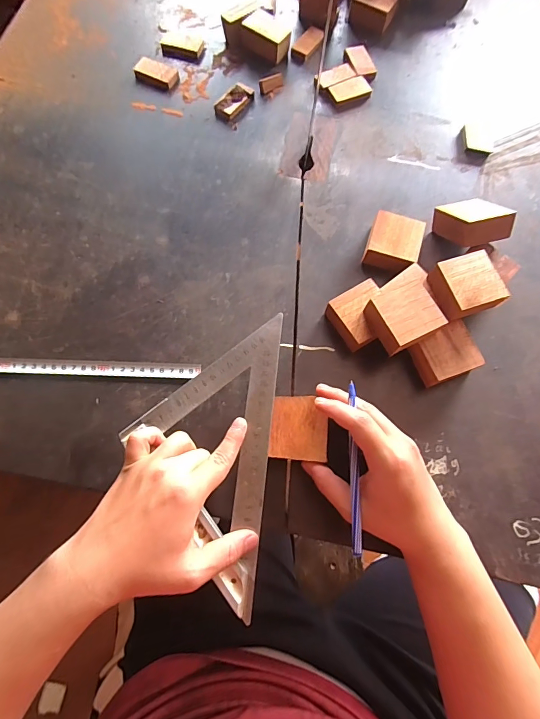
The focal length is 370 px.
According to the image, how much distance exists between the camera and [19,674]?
0.248 metres

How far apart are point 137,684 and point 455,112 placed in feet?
2.584

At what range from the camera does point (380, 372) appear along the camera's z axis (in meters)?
0.394

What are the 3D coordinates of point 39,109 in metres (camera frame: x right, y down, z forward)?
(-0.301, -0.326, 0.487)

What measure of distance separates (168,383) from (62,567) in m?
0.176

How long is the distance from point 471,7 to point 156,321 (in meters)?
0.691

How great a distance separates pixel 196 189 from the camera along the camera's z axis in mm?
458

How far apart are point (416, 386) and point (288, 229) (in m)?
0.232

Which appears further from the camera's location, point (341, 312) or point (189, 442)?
point (341, 312)

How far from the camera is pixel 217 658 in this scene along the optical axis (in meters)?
0.387

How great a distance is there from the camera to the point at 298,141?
0.484 metres

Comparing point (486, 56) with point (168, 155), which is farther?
point (486, 56)

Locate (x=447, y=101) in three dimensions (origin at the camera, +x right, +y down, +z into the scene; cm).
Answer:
(24.5, -35.8, 51.6)

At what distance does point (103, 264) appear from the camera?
421 mm

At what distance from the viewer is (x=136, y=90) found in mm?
498

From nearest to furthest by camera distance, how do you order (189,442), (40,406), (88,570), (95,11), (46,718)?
(88,570) → (189,442) → (40,406) → (95,11) → (46,718)

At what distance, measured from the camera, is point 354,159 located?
0.480 m

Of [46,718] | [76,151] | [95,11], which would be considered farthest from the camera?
[46,718]

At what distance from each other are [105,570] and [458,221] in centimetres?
45.3

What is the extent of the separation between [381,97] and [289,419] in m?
0.470

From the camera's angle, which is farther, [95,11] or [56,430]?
[95,11]

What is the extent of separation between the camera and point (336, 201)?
1.506ft

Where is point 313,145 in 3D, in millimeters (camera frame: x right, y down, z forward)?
(57, -278, 484)
